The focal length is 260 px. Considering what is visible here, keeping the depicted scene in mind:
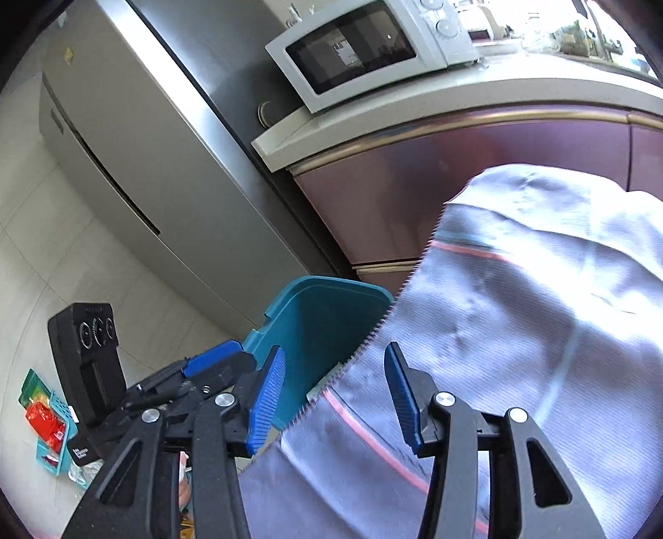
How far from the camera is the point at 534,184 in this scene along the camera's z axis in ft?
0.587

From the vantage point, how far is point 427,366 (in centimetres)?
14.6

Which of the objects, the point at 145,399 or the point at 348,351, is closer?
the point at 145,399

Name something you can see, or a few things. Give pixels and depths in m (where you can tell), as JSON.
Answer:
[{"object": "white microwave", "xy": [365, 47]}, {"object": "steel fridge", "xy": [134, 165], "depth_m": 0.505}, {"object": "bin", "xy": [319, 328], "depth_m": 0.403}, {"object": "lilac cloth", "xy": [520, 312], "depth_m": 0.128}]

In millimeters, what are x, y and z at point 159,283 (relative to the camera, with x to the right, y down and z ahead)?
(-853, 55, 1079)

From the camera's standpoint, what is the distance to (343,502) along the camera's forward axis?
10.9 centimetres

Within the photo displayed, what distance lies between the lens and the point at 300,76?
1.706 ft

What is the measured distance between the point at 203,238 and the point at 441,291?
68.5 cm

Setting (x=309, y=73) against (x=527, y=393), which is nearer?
(x=527, y=393)

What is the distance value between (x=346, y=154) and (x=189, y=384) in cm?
44.3

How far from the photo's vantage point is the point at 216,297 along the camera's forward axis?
3.228ft

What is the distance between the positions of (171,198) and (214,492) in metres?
0.713

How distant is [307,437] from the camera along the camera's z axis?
0.496ft

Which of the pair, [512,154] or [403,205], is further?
[403,205]

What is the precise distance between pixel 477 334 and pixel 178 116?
0.576 m

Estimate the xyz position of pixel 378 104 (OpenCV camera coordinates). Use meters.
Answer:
(0.079, -0.283, 0.371)

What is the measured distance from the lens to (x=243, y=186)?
1.655 feet

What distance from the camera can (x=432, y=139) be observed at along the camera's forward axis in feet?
1.204
